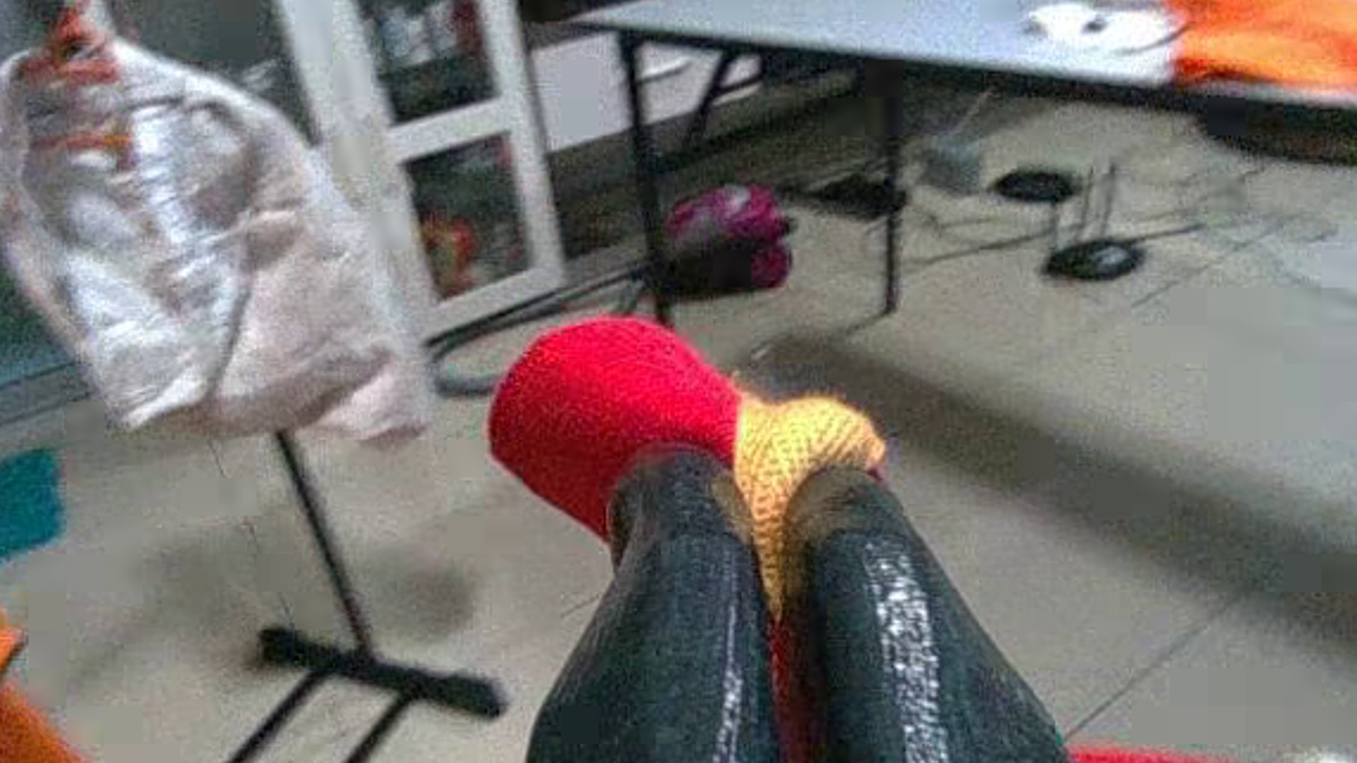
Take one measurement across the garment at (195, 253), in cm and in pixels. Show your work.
Real size ≈ 26.8 cm
Edges: (68, 345), (319, 165)
Apparent size = sqrt((319 - 68)^2 + (345 - 165)^2) = 309 px
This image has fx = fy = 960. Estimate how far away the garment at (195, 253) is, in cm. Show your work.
Depth = focal length * real size / apparent size = 960 * 26.8 / 309 = 83.3 cm
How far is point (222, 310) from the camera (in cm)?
82.3
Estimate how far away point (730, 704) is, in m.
0.060
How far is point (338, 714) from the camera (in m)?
1.122
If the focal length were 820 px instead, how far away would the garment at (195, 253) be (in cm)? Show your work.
Depth = focal length * real size / apparent size = 820 * 26.8 / 309 = 71.1 cm
